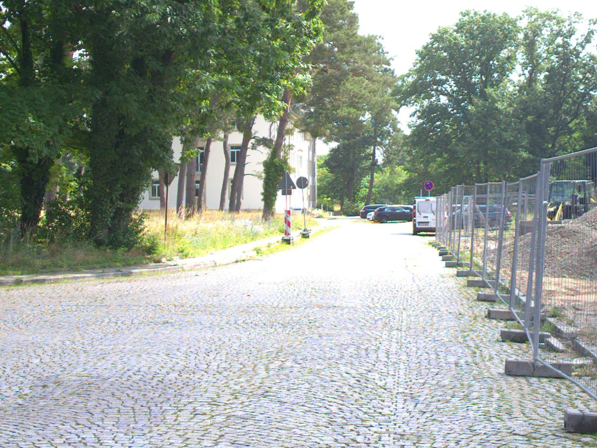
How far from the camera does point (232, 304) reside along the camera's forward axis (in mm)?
21114

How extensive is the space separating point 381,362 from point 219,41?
73.2 ft

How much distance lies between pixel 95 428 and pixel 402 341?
6.91 m

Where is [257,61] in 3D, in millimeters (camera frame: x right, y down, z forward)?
(-1129, -4495, 39323)

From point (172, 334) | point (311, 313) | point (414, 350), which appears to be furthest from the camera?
point (311, 313)

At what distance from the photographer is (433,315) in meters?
19.9

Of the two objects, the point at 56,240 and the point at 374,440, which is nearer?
the point at 374,440

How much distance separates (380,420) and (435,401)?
3.69 feet

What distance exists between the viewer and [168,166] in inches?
1470

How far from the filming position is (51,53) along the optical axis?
38.9 m

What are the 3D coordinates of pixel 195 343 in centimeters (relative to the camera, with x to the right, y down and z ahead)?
(-109, 126, 1499)

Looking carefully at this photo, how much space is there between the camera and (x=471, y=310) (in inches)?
806

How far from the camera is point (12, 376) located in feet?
40.8

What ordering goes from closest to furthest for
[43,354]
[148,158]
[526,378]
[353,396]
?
[353,396] → [526,378] → [43,354] → [148,158]

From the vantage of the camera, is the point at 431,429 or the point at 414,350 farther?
the point at 414,350

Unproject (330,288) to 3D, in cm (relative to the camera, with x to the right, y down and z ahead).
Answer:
(56, 114, 2537)

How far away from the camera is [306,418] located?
1016 cm

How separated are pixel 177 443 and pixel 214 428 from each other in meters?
0.78

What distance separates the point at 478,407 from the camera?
10.7 meters

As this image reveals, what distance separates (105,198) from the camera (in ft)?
128

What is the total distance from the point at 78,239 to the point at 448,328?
66.5ft

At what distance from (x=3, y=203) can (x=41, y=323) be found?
59.2 feet
